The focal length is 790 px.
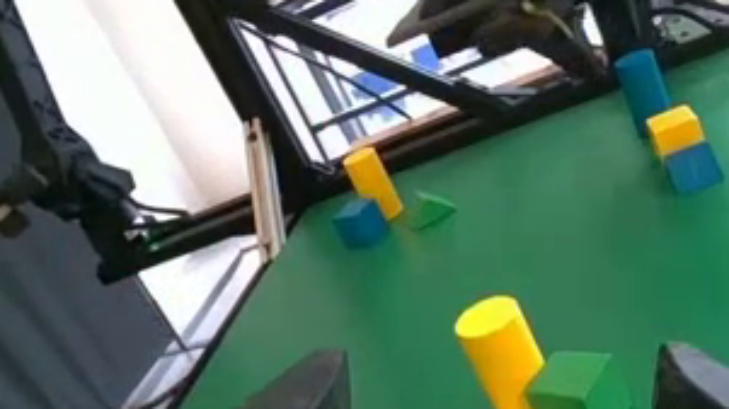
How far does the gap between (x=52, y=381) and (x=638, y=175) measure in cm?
203.5

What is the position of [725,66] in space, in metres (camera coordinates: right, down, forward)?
(0.304, -0.116, 0.641)

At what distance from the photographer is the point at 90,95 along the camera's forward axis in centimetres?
294.0

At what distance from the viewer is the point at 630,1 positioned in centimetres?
60.9

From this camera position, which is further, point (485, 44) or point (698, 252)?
point (485, 44)

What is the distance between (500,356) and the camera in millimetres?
338

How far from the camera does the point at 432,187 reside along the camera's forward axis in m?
0.709

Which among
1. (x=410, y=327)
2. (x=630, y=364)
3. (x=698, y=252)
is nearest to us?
(x=630, y=364)

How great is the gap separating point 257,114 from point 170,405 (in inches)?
12.69

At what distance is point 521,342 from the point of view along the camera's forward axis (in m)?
0.338

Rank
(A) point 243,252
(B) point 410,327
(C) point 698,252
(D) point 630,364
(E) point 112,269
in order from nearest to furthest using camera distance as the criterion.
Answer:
1. (D) point 630,364
2. (C) point 698,252
3. (B) point 410,327
4. (A) point 243,252
5. (E) point 112,269

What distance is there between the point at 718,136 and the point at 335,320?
0.977 ft

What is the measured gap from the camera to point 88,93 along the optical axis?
293.2 cm

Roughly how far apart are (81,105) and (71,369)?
40.44 inches

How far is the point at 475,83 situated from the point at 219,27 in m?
0.245

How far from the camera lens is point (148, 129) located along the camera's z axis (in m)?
3.174

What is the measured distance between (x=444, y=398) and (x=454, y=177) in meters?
0.317

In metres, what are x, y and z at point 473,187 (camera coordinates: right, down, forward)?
(0.094, -0.014, 0.662)

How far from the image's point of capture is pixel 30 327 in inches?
86.62

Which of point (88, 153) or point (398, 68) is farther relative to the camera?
point (88, 153)

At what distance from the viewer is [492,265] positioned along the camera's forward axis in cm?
52.0

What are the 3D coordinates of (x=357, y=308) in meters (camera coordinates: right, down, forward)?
(-0.004, 0.074, 0.560)

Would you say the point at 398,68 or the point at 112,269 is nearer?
the point at 398,68
